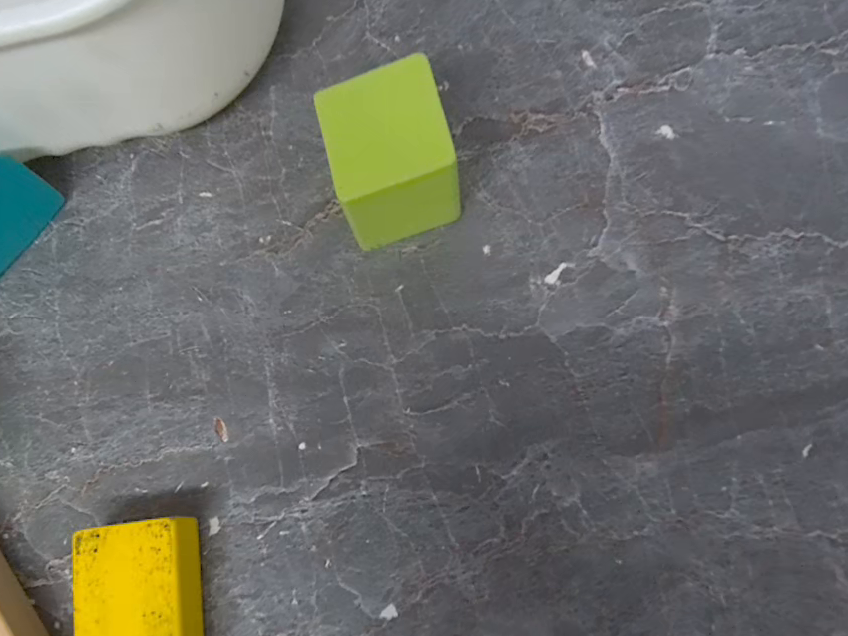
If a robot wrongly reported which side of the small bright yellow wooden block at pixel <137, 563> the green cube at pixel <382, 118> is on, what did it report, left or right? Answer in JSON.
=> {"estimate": "left"}
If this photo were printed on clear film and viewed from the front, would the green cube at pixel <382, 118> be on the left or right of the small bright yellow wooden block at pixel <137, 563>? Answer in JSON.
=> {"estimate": "right"}
